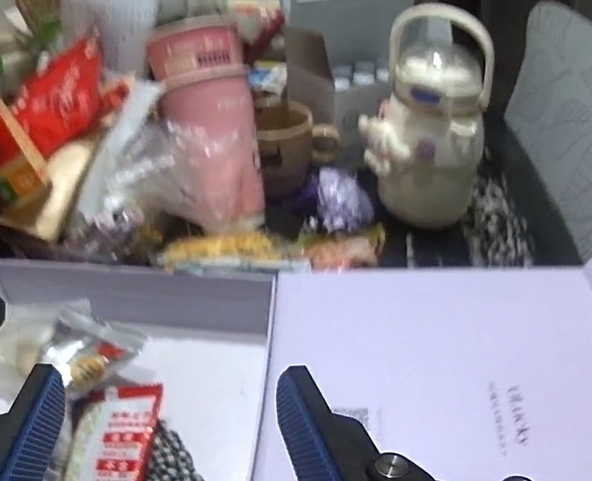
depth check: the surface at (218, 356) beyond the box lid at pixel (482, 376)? yes
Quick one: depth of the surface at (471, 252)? Roughly 16.5 inches.
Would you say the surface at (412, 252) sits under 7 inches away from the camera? no
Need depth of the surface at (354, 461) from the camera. The camera is 3.3 inches from the surface at (354, 461).
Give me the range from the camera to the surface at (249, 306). Approximately 12.3 inches.
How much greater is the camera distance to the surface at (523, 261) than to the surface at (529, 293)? Around 5.5 inches deeper.
